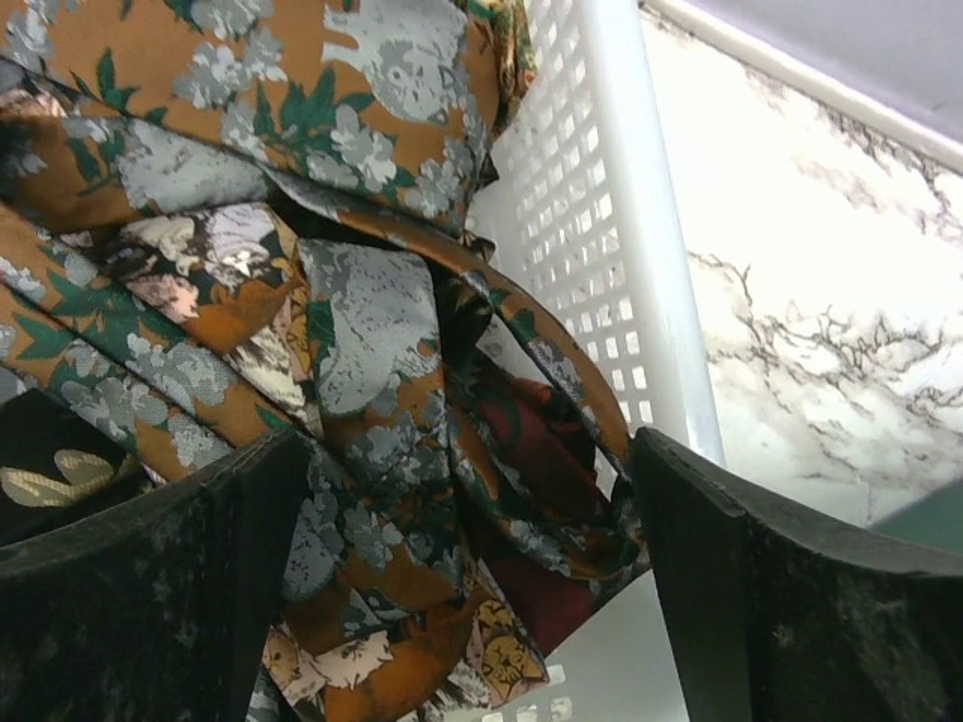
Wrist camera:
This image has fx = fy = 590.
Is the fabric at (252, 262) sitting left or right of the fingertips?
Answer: left
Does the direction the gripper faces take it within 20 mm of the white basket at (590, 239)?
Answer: no
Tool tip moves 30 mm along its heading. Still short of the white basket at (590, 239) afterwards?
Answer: yes
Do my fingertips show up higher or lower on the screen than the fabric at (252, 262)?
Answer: lower
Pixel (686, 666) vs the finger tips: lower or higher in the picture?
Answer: lower
